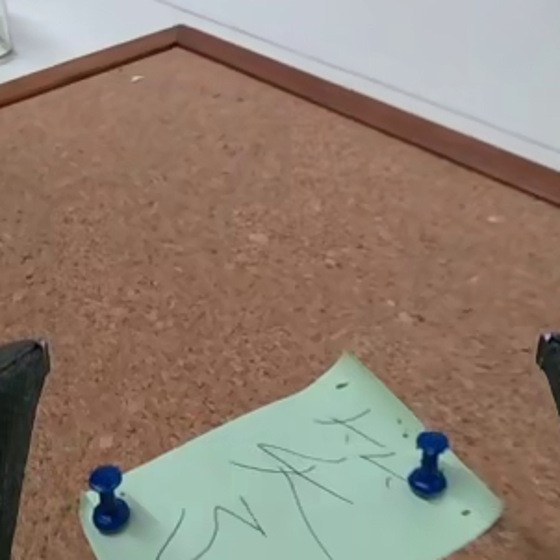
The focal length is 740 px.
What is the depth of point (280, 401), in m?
0.18
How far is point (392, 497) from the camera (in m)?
0.16
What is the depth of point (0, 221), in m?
0.24
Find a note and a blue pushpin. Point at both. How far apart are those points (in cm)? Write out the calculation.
Note: at (288, 512), depth ≈ 15.4 cm
Blue pushpin: at (110, 516), depth ≈ 15.1 cm
Difference in the image plane ≈ 3.7 cm
Depth difference = 15.4 - 15.1 = 0.3 cm
Straight-line distance = √(difference in the image plane² + depth difference²) = √(3.7² + 0.3²) = 3.7 cm
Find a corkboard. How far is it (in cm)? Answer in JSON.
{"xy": [201, 234], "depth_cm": 23.2}
